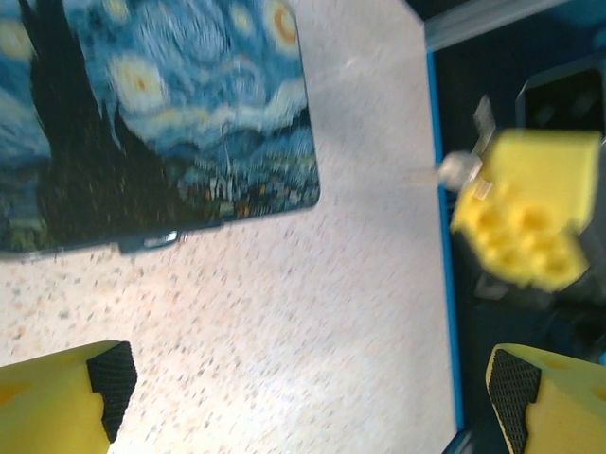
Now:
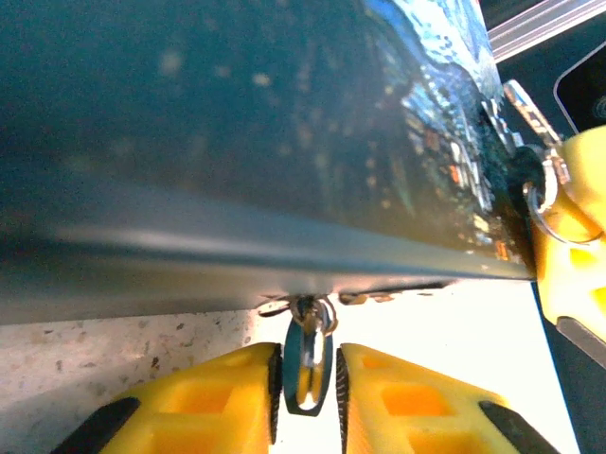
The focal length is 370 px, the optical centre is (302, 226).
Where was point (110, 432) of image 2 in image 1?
on the gripper
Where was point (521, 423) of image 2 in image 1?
on the gripper
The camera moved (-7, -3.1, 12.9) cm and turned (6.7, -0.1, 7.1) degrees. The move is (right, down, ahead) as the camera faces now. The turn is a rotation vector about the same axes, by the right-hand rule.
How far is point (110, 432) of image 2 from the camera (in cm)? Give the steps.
Same point in image 1: it moves with the camera, so can't triangulate
Estimated depth ≈ 5.4 cm
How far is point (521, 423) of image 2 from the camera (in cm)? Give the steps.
Same point in image 1: it moves with the camera, so can't triangulate
Estimated depth ≈ 5.6 cm
